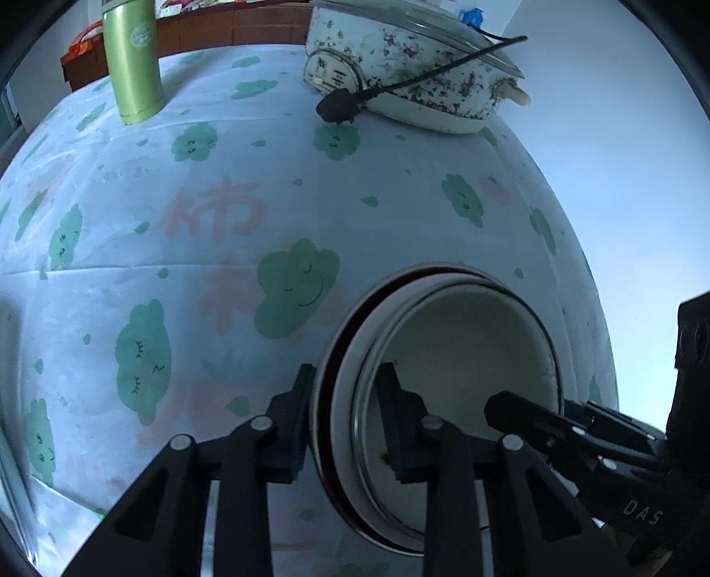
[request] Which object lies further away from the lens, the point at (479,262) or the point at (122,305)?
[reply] the point at (479,262)
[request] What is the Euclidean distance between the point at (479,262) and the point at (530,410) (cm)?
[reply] 13.6 centimetres
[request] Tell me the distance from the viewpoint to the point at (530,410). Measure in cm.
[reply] 9.4 centimetres
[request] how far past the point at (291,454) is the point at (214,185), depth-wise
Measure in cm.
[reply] 10.3 centimetres
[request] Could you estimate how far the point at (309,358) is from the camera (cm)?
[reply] 14.5 centimetres
